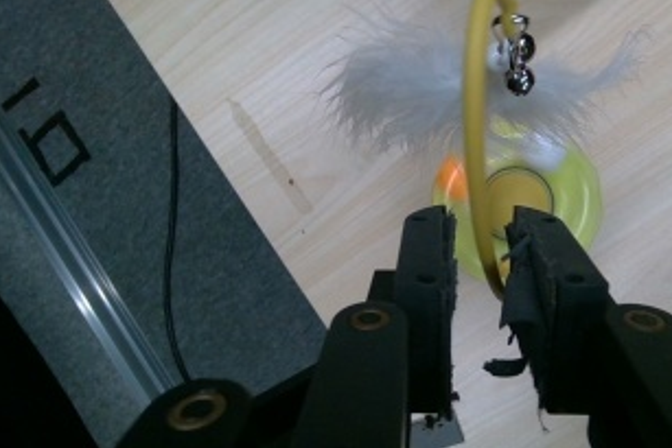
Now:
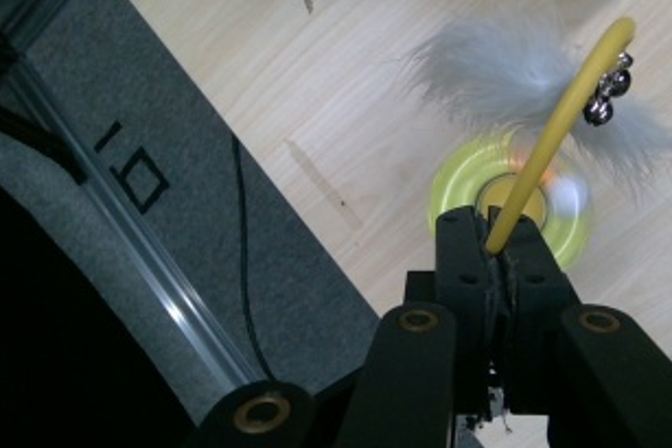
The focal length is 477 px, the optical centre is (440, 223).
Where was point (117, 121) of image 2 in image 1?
[34, 78]
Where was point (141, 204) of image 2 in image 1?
[53, 174]
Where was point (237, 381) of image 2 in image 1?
[147, 382]
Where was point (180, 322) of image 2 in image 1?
[87, 312]
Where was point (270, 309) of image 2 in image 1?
[194, 304]
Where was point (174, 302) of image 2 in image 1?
[81, 289]
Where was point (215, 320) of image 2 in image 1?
[129, 312]
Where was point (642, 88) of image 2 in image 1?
[646, 86]
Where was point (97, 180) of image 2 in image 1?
[1, 142]
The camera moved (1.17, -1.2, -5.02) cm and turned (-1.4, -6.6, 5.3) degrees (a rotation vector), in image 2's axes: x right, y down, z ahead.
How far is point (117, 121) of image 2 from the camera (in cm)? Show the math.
In image 1: (34, 78)
Lens distortion: small
Corrected for the turn = (34, 78) rotated by (1.4, 6.6, -5.3) degrees = (108, 111)
Disparity in y = 111 - 121 = -10 px
Pixels from centre = 111 - 223 = -112 px
Depth = (focal length × move down - pixels from centre × move ahead) / disparity = (477 × (-1.2) - (-112) × (-5.02)) / (-10) = (-572.4 - 562.24) / (-10) = -1134.64 / (-10) = 113.5 cm
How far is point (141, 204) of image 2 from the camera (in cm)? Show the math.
In image 1: (53, 174)
Lens distortion: small
Corrected for the turn = (53, 174) rotated by (1.4, 6.6, -5.3) degrees = (133, 197)
Disparity in x = 133 - 141 = -8 px, too small to triangulate
Depth ≈ 114.1 cm
